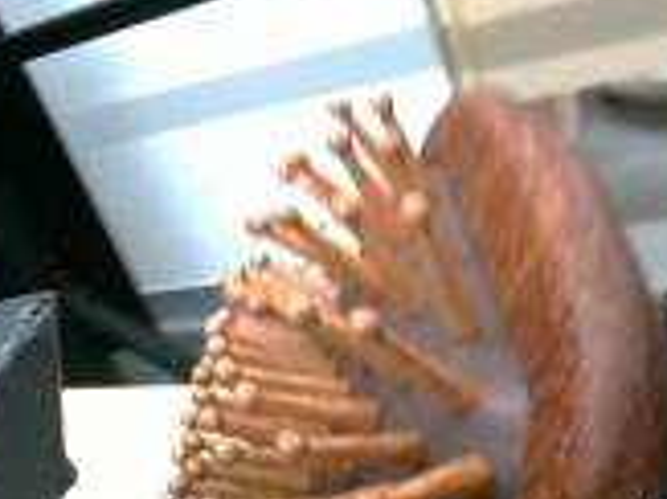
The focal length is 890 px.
Query: Does the spot at (47, 153) sit beyond the 9 ft mark from the camera?
Result: no
Query: Quick sanity check: the spot at (439, 87) more than 2 ft out from the camera?
Result: yes
Query: For this image, determine the depth of the spot at (165, 67). Answer in feet.
Result: roughly 4.9 ft
Query: The spot at (660, 120) vs the spot at (382, 10): is the first one farther from the camera?
Result: yes
Query: Compute the norm of the vector from the spot at (157, 235) to the spot at (439, 87). Answer in feet.
Result: roughly 2.1 ft
